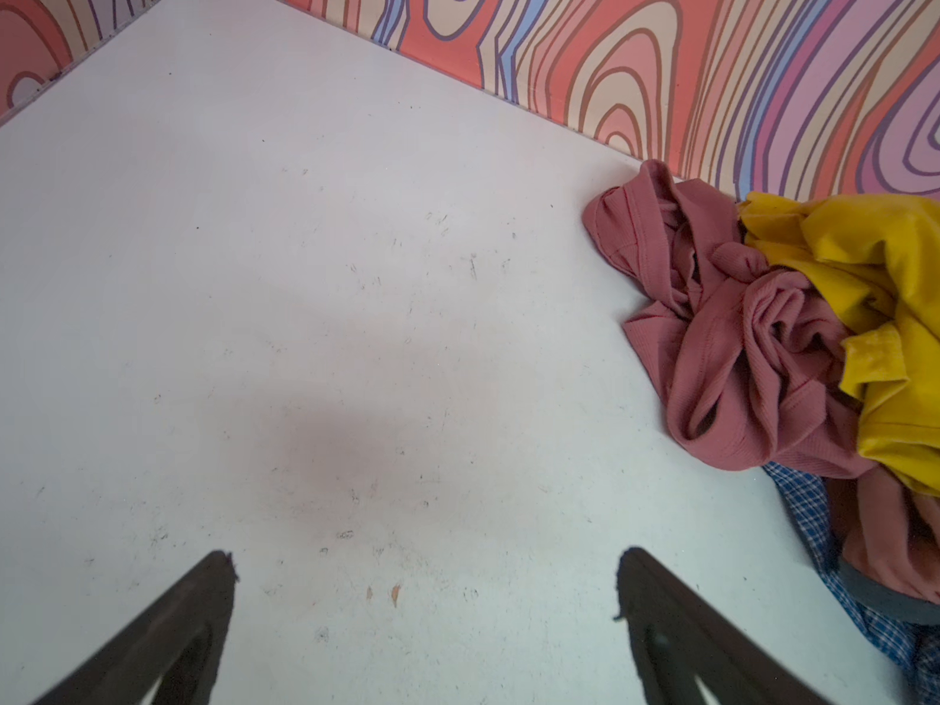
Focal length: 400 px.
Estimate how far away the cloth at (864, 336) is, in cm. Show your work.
True size ≈ 14.8 cm
Endpoints: (864, 195), (864, 455)
Apparent size = 455 - 195 = 260 px
Depth = focal length · true size / apparent size = 400 · 14.8 / 260 = 22.8 cm
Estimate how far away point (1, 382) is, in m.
0.187
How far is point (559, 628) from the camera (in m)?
0.200
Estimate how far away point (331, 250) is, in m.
0.265
